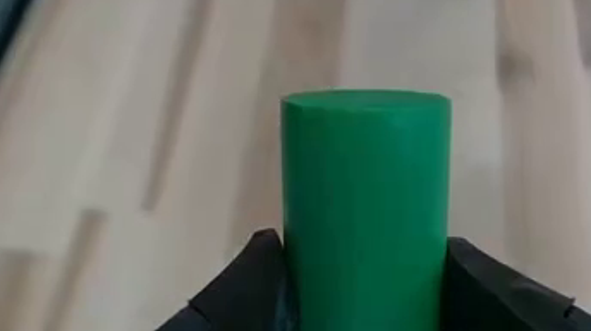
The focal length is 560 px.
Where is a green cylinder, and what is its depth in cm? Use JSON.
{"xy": [365, 136], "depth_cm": 8.4}
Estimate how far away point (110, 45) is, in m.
0.368
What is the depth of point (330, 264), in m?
0.092
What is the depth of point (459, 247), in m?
0.097
